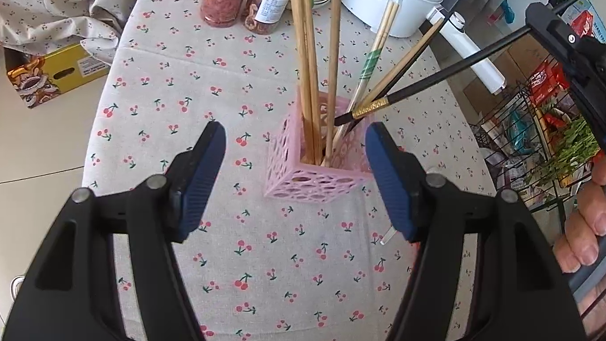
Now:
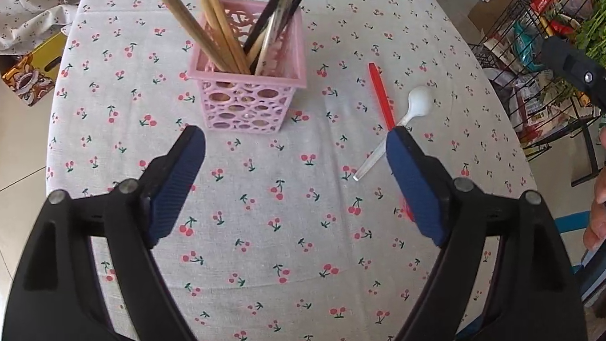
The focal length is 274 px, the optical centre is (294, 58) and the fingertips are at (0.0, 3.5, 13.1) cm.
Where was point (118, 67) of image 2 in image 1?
[171, 120]
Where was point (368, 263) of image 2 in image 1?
[385, 309]
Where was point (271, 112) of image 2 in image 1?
[334, 191]
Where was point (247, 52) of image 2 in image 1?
[323, 141]
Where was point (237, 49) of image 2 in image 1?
[319, 139]
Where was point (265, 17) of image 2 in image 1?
[345, 113]
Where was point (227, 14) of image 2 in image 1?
[319, 107]
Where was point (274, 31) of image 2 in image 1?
[349, 126]
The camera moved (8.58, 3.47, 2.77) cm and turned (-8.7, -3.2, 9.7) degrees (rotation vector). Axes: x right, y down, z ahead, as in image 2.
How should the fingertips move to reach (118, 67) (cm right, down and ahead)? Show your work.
Match in image 1: (171, 120)
Lens distortion: too large to triangulate
Depth by eye ≈ 25.2 cm
Right of the camera ≈ -19.1 cm
Down from the camera ≈ 1.0 cm
From the fingertips = (right, down, depth) - fingertips = (-19.1, 1.0, 25.2) - (0.0, 3.5, 13.1) = (-19.1, -2.5, 12.1) cm
Between the fingers? no
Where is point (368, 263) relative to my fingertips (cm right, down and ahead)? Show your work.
Match in image 1: (385, 309)
Lens distortion: too large to triangulate
Depth by eye ≈ 18.9 cm
Right of the camera ≈ 6.7 cm
Down from the camera ≈ 18.5 cm
From the fingertips = (right, down, depth) - fingertips = (6.7, 18.5, 18.9) - (0.0, 3.5, 13.1) = (6.7, 15.0, 5.8) cm
Between the fingers? no
